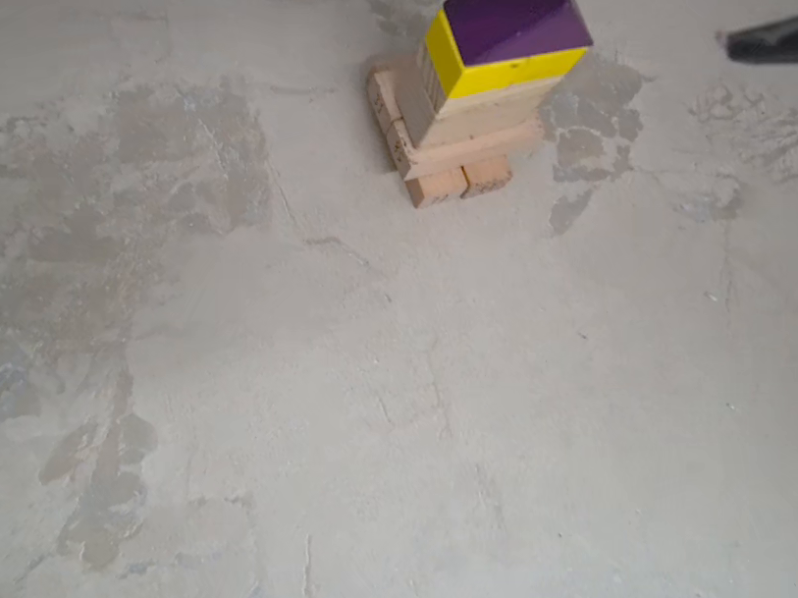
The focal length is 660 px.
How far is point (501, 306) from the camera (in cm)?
32.8
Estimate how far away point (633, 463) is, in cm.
31.2
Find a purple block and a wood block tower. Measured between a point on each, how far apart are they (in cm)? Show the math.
Purple block: pixel (513, 17), depth: about 24.5 cm
Wood block tower: pixel (454, 98), depth: about 27.2 cm
Offset in the image plane: about 2.7 cm
Depth offset = 27.2 - 24.5 = 2.7 cm
Distance = sqrt(offset in the image plane^2 + depth offset^2) = sqrt(2.7^2 + 2.7^2) = 3.8 cm
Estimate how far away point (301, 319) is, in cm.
31.1
